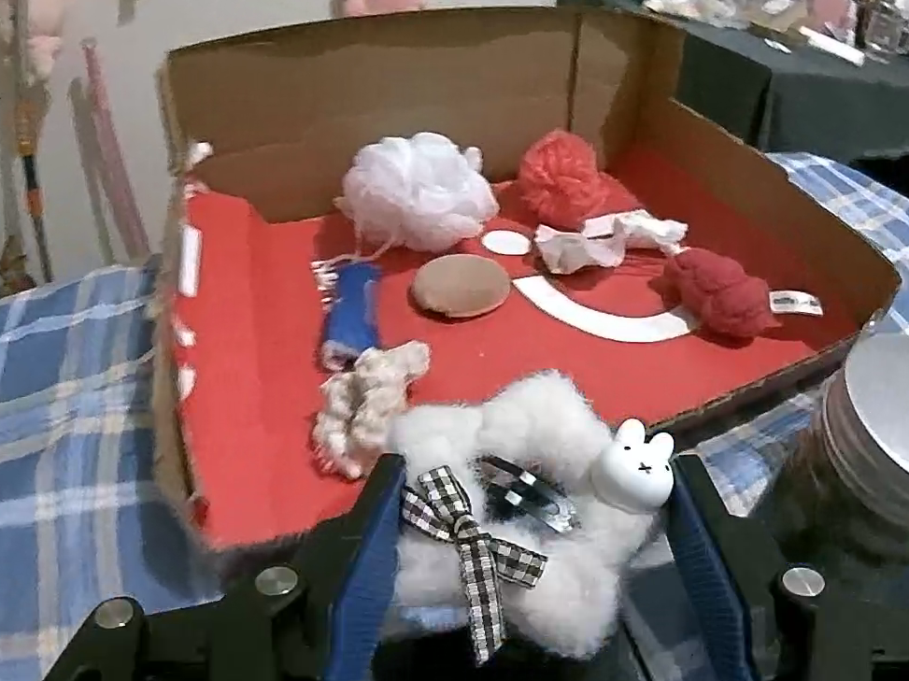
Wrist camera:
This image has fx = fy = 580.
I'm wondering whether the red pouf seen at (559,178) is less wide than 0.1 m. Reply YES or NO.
YES.
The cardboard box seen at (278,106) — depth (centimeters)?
32.2 cm.
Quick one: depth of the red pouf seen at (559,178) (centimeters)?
37.7 cm.
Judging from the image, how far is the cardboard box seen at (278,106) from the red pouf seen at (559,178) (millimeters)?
191 mm.
